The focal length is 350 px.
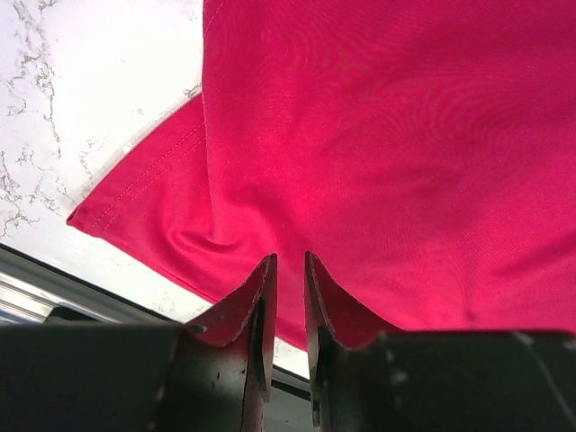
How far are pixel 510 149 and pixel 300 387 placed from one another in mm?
328

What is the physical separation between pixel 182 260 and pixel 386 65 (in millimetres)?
185

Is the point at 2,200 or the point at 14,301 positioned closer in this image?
the point at 2,200

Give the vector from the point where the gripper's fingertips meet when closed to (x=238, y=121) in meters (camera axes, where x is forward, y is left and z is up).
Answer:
(0.023, 0.025, 0.066)

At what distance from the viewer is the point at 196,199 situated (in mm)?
219

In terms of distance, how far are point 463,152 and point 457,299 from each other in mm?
129

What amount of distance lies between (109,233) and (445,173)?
216 mm

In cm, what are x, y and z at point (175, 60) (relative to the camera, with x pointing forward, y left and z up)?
(16.7, 5.6, 7.5)

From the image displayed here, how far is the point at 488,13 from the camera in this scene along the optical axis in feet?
0.475

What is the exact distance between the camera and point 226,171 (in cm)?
18.8

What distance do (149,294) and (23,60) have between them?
18.7cm

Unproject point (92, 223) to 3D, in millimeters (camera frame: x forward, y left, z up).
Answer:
(231, 132, -4)

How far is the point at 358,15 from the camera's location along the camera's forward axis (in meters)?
0.148

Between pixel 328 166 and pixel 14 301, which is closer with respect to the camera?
pixel 328 166

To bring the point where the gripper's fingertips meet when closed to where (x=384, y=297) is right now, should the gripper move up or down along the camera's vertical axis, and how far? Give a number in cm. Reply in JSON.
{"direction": "down", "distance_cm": 4.3}

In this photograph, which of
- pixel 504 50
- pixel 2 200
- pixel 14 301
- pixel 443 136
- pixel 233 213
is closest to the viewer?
pixel 504 50

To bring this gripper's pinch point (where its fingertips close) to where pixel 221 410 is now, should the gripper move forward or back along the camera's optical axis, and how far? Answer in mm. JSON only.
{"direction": "back", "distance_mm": 95}

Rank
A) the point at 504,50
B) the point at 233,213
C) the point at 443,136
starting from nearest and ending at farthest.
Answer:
the point at 504,50 → the point at 443,136 → the point at 233,213

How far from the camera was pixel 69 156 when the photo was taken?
206mm

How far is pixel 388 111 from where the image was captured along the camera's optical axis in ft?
0.574

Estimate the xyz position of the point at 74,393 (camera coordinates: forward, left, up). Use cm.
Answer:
(3.0, 1.9, -1.5)

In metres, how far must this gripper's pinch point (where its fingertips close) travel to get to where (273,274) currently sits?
0.028

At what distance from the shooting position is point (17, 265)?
28.1 centimetres

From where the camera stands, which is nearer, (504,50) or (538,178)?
(504,50)

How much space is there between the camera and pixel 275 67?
0.160 metres

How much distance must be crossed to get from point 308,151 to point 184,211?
9.1 centimetres

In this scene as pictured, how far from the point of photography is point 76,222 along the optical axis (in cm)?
23.0
